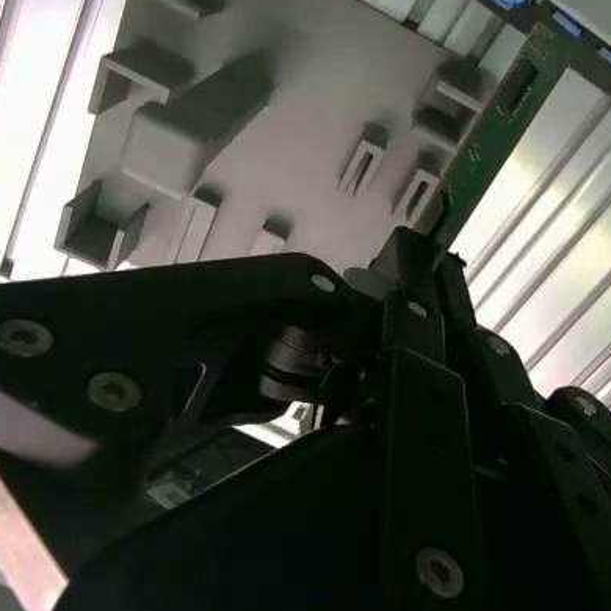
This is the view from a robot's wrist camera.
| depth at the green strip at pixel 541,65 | 6in |
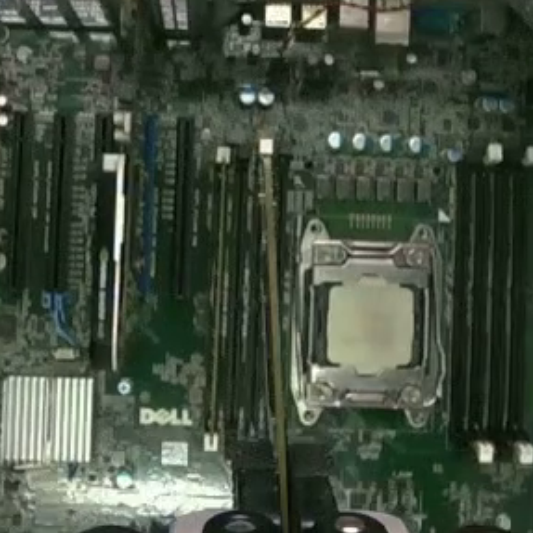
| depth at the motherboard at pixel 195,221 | 15in |
